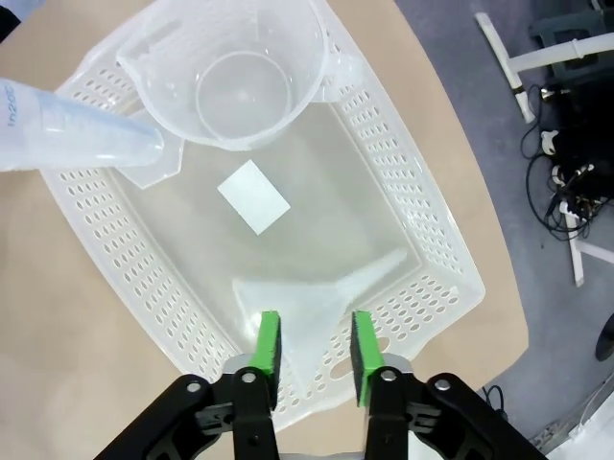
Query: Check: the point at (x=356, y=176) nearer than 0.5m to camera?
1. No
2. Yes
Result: 2
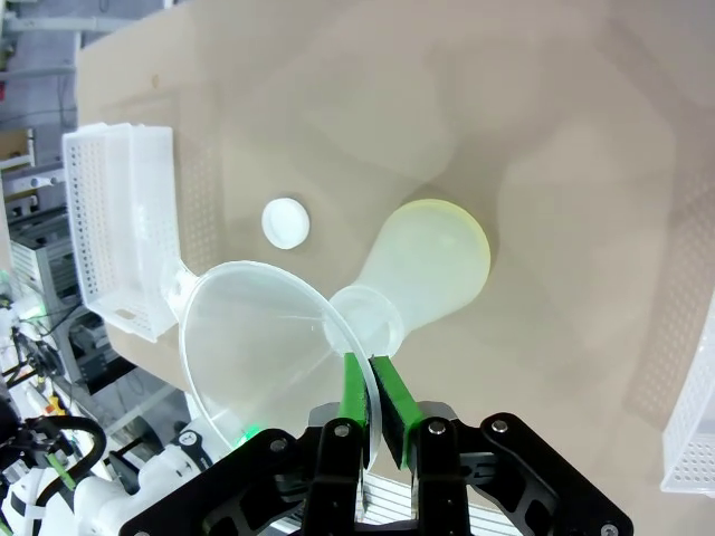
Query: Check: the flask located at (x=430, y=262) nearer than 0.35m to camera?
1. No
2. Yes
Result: 2
